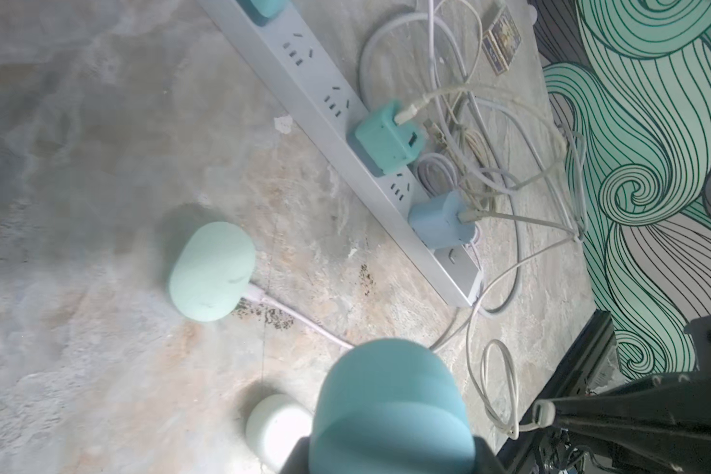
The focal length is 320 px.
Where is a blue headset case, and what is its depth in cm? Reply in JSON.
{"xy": [391, 445], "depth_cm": 7.5}
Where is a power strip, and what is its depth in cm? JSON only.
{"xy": [326, 101], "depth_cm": 25.2}
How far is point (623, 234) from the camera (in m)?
0.644
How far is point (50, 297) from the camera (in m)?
0.171
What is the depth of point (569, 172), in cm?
62.6
